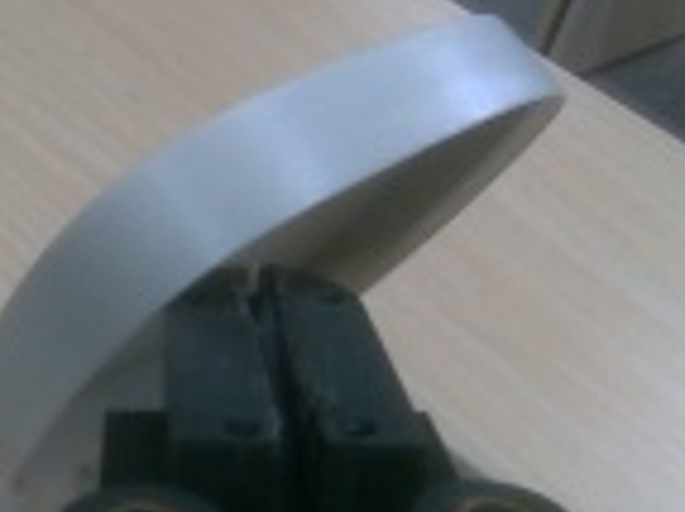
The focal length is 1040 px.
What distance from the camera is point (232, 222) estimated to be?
0.11 metres

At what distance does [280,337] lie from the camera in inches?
3.86

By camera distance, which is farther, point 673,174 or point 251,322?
point 673,174

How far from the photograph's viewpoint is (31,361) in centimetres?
12.3

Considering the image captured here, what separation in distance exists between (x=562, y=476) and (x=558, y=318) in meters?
0.07

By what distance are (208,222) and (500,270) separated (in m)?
0.29

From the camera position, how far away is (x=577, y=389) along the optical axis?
1.164 feet

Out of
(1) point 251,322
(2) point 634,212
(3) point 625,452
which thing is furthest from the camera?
(2) point 634,212

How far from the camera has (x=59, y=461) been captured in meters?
0.13

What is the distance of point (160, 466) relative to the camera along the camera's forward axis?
8.3 cm

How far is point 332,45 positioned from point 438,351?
193 mm

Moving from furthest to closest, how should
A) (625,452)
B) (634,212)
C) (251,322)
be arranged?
(634,212) > (625,452) > (251,322)

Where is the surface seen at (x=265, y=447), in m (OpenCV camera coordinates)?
(-0.006, 0.014, 0.078)

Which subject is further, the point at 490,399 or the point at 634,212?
the point at 634,212

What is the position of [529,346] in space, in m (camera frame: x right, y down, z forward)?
(0.061, 0.031, 0.365)

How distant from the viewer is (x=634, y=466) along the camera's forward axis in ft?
1.10

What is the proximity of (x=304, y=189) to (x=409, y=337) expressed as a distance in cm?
24.6

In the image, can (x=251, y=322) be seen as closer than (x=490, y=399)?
Yes

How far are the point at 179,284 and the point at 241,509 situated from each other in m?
0.04

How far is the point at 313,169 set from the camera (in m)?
0.11

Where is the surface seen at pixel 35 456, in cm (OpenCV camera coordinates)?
(-3.9, 2.6, 12.7)

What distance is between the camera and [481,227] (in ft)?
1.35

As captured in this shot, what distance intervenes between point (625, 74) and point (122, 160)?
6.027 feet
